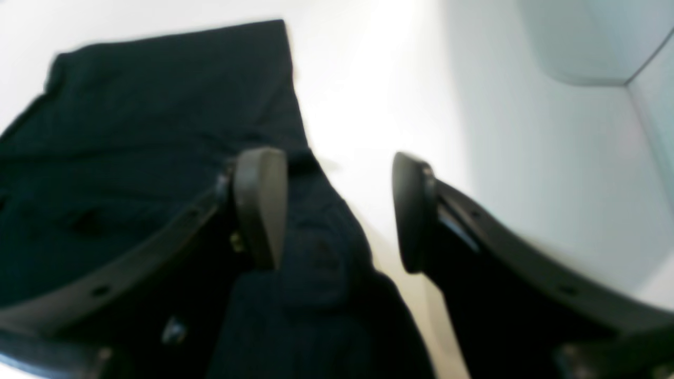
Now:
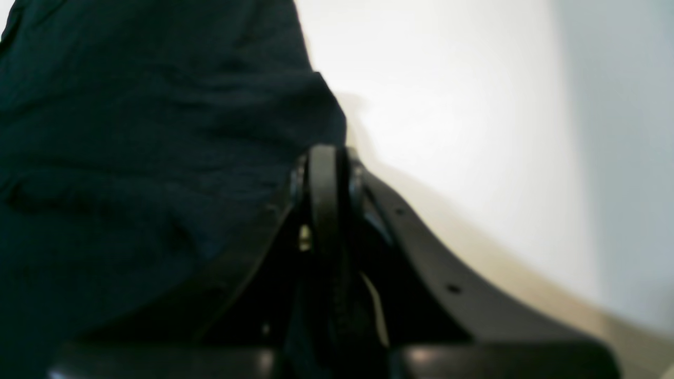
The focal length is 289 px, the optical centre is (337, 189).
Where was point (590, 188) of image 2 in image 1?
hidden
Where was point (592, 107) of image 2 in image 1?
[490, 173]
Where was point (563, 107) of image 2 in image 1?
[473, 173]
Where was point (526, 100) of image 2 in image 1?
[450, 168]
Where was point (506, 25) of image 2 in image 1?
[439, 119]
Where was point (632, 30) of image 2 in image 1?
[514, 126]
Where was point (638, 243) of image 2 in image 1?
hidden
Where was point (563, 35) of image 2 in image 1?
[473, 127]
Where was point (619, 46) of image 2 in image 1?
[506, 135]
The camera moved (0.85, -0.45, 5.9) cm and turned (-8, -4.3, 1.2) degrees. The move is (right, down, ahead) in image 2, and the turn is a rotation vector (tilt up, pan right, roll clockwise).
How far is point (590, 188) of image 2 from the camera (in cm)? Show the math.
In image 1: hidden, so can't triangulate
Estimated depth ≈ 10.8 cm
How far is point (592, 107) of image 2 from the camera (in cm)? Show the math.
In image 1: (490, 173)
Lens distortion: small
Without the rotation = (490, 173) rotated by (8, 4.3, -1.2) degrees = (521, 127)
Disparity in x = 521 - 592 = -71 px
Pixels from centre = 521 - 337 = 184 px
Depth = (focal length × move right - pixels from centre × move ahead) / disparity = (289 × 0.85 - 184 × 5.9) / (-71) = (245.65 - 1085.6) / (-71) = -839.95 / (-71) = 11.8 cm
